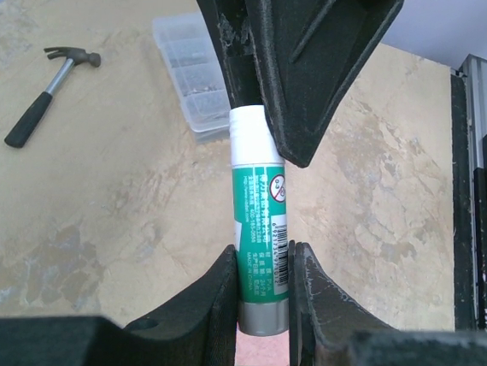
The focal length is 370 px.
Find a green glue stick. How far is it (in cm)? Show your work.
Location: (257, 162)
Edges: (235, 221), (286, 219)
Size in the image = √((286 − 235)² + (221 − 219)²) = 51 px
Actual size ≈ 1.8 cm
Depth = focal length × actual size / size in the image = 370 × 1.8 / 51 = 13.1 cm
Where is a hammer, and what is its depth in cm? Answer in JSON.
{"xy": [76, 54], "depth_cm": 48.8}
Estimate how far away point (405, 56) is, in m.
0.66
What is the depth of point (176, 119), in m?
0.48
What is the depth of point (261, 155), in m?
0.13
